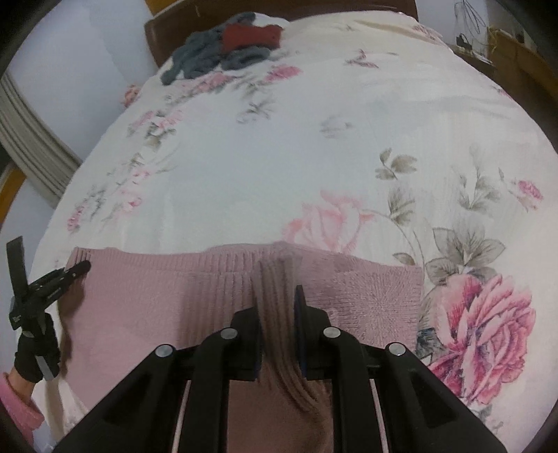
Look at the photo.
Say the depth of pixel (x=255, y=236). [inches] 7.9 in.
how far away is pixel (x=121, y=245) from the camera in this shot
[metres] 0.288 m.
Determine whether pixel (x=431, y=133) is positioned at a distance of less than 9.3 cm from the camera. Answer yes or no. No.
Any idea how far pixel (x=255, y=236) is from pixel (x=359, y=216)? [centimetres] 9.6 cm.
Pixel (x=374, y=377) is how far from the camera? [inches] 2.5 in.
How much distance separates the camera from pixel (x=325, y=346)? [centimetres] 7.4 cm.
